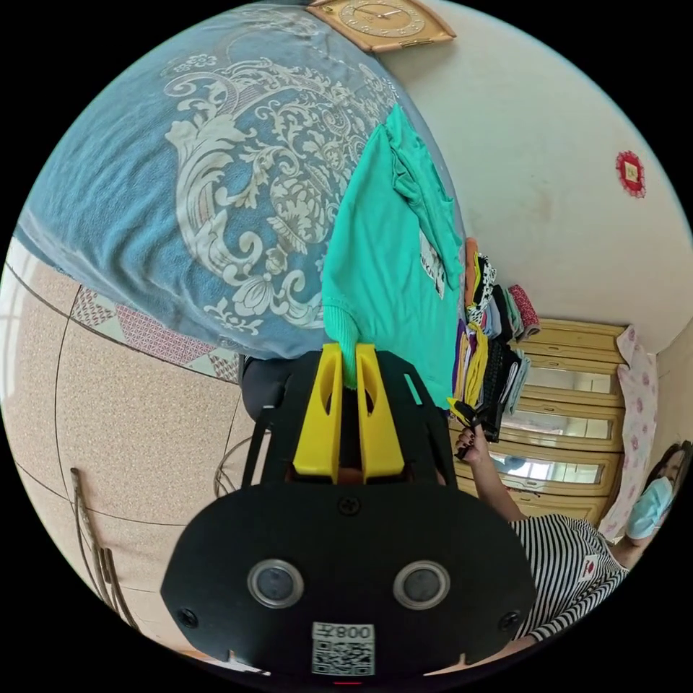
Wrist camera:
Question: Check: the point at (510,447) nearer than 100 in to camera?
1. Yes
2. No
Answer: 1

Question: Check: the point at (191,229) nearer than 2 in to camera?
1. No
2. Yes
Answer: 1

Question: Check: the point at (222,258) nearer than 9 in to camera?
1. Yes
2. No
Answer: 1

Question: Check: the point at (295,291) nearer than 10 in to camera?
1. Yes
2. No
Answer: 1

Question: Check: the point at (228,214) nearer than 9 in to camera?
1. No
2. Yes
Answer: 2

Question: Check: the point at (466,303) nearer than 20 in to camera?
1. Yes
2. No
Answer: 2

